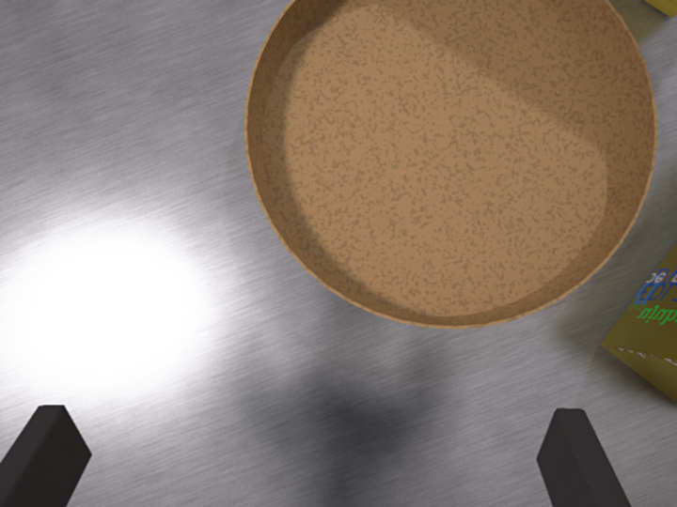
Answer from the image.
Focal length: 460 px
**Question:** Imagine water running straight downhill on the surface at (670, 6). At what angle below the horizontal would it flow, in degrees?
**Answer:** 90 degrees.

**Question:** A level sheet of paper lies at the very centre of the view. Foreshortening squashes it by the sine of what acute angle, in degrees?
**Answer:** 85 degrees.

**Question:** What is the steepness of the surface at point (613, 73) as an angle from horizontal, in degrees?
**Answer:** 79 degrees.

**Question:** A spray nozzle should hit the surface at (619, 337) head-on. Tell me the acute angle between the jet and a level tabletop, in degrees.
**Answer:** 0 degrees.

